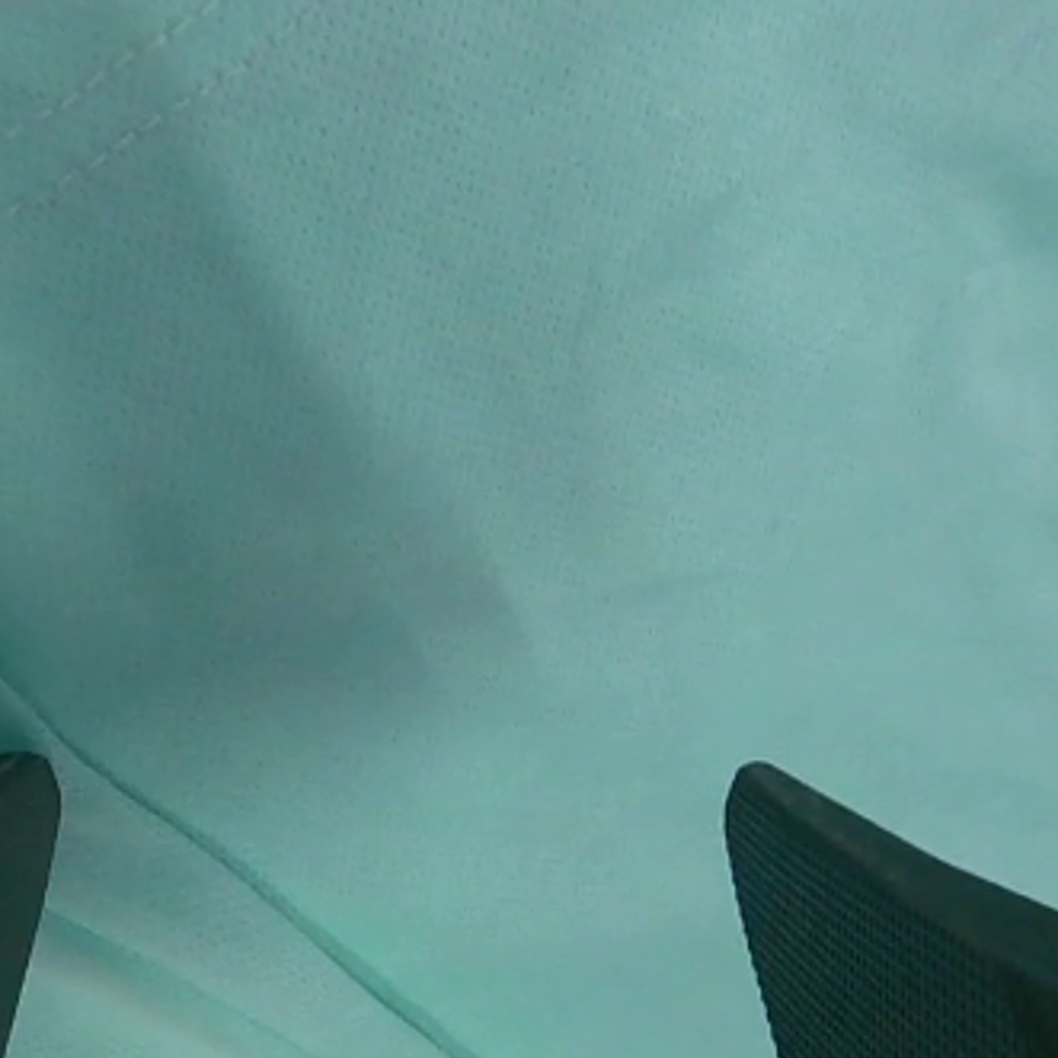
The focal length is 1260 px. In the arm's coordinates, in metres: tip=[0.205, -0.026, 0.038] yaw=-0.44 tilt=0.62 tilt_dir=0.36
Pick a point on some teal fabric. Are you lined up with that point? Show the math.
Teal fabric: pixel (449, 356)
Going straight down, the gripper lands at: (302, 702)
Gap right in the image ≈ 0.021 m
Gap up in the image ≈ 0.045 m
Image right, in the arm's axes = (cos(yaw), sin(yaw)) = (cos(-0.44), sin(-0.44)) = (0.905, -0.426)
Image up, in the arm's axes = (-sin(yaw), cos(yaw)) = (0.426, 0.905)
Move = gap right * image right + gap up * image up = 0.021 * (0.905, -0.426) + 0.045 * (0.426, 0.905) = (0.038, 0.032) m
Target = tip + move = (0.205, -0.026) + (0.038, 0.032) = (0.243, 0.006) m
Distance to move = sqrt(0.038^2 + 0.032^2) = 0.050 m
Lined up (within 0.02 m)? 0.050 >= 0.02, so no
